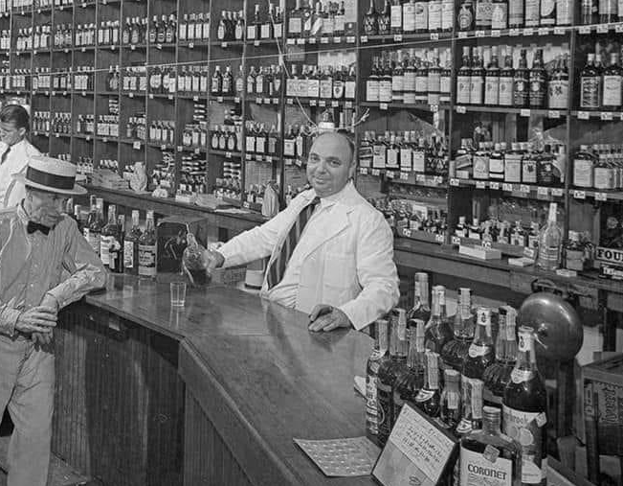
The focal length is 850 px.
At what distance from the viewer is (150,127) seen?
7395 mm

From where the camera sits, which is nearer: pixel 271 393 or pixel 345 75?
pixel 271 393

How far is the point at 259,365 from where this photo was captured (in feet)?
7.93

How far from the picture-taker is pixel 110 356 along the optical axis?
327 cm

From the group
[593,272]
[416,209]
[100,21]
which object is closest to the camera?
[593,272]

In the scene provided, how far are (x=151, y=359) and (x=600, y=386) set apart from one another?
195 cm

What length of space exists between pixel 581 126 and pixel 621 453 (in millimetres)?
2564

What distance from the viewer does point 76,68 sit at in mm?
8305

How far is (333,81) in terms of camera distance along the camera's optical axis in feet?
18.7

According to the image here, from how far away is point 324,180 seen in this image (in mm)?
3522

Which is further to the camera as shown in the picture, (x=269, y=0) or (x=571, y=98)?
(x=269, y=0)

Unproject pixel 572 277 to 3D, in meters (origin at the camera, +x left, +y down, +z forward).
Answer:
(-1.27, 0.17, 4.24)

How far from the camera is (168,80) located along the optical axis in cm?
714

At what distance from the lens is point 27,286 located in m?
3.20

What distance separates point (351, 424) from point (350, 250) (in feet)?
5.10

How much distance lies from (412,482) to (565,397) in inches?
119

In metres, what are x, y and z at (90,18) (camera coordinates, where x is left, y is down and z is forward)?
(2.18, -2.21, 8.21)

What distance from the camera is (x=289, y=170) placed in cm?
631

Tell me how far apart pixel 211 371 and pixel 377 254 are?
3.71ft

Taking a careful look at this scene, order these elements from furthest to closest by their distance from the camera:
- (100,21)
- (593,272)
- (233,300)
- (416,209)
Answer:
(100,21) > (416,209) > (593,272) > (233,300)

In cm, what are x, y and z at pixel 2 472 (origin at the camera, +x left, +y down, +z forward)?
(134, 99, 369)

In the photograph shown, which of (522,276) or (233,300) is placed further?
(522,276)

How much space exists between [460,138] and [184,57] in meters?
2.97
